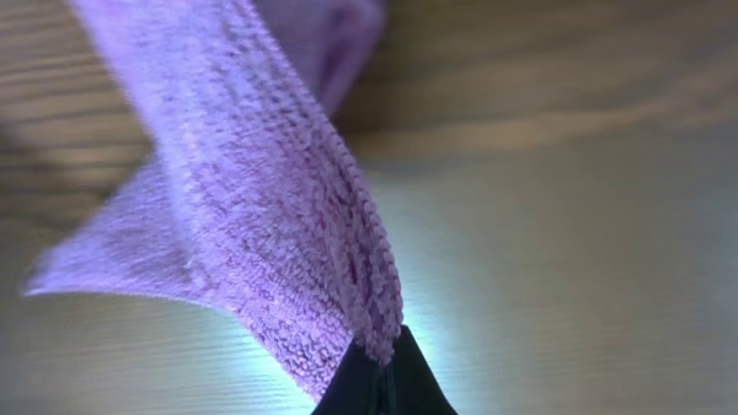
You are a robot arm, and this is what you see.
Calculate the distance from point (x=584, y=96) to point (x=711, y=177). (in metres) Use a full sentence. Measured in 3D, the distance from point (x=584, y=96) to point (x=711, y=177) is 0.079m.
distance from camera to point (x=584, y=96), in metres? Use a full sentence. The range from the camera to point (x=584, y=96) is 0.194m.
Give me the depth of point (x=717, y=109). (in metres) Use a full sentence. In this image, the depth of point (x=717, y=109) is roughly 0.191m.
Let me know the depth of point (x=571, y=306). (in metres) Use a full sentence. The photo places point (x=571, y=306) at a depth of 0.223m.
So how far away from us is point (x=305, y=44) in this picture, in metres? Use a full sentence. In camera coordinates, point (x=305, y=44) has a depth of 0.197m.
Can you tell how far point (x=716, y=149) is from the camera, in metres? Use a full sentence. Measured from the camera, point (x=716, y=149) is 0.196m away.
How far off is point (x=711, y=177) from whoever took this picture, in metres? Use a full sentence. Point (x=711, y=177) is at a depth of 0.199m.
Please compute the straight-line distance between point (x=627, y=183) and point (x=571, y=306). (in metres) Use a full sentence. Point (x=571, y=306) lies at a distance from point (x=627, y=183) of about 0.074m.
